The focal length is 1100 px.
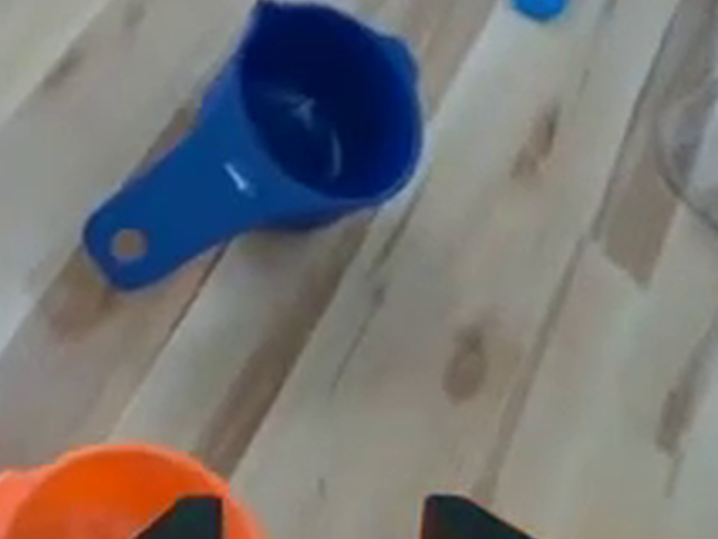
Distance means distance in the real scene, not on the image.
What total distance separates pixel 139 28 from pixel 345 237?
11.1cm

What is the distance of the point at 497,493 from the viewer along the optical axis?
1.431 ft

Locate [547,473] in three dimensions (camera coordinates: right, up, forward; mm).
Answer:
(77, -84, 455)

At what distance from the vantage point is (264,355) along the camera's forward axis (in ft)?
1.295

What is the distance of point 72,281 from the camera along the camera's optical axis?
0.360m

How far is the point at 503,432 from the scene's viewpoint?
1.472 ft

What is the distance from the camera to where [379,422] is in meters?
0.414

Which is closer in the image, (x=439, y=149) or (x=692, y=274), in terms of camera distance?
(x=439, y=149)

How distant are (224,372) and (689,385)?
245 mm

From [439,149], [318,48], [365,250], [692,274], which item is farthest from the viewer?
[692,274]

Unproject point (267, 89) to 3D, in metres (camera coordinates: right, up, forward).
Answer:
(-0.035, 0.067, 0.412)

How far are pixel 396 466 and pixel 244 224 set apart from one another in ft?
0.385

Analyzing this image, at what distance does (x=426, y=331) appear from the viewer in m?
0.442

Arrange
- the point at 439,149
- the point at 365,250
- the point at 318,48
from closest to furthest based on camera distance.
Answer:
the point at 318,48 < the point at 365,250 < the point at 439,149

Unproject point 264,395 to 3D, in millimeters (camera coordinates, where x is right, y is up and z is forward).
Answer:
(-34, -46, 389)

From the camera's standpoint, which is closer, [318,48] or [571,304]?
[318,48]

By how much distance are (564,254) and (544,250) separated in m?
0.012

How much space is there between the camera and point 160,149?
0.396 metres

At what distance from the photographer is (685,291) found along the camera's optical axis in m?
0.543

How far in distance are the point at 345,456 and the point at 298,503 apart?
28mm

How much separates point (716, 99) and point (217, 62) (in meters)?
0.255

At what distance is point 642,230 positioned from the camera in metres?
0.537
